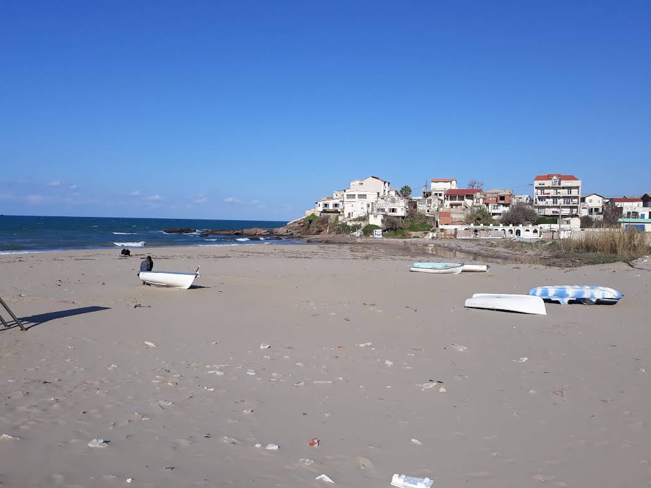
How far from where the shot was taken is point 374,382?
7417mm

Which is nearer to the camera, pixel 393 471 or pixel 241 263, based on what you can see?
pixel 393 471

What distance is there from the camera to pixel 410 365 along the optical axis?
328 inches

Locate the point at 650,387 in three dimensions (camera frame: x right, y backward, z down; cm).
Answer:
(506, -729, 223)

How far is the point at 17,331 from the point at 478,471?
975 centimetres

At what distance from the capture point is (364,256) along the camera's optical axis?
41042mm

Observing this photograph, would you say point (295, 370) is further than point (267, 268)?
No

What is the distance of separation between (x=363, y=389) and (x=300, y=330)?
408 centimetres

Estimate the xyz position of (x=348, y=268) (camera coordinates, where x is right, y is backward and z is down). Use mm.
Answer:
(1356, -28133, 1492)

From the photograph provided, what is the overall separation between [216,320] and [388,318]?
4517 millimetres

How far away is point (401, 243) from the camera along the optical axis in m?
66.1

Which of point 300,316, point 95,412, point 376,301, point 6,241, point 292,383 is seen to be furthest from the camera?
point 6,241

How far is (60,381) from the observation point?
702 cm

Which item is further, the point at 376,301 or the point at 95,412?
the point at 376,301

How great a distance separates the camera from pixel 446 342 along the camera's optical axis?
33.0 feet

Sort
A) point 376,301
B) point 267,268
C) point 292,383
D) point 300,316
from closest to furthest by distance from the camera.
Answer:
point 292,383
point 300,316
point 376,301
point 267,268

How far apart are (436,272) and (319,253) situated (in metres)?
21.5

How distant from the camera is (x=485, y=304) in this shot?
45.9 ft

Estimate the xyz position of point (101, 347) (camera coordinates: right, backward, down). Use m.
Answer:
(-4.32, -9.11, 2.00)

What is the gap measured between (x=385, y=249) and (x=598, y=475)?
4803 centimetres

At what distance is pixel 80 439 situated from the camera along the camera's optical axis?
16.8ft

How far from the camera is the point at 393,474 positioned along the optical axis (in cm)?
458

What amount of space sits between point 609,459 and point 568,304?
37.7ft
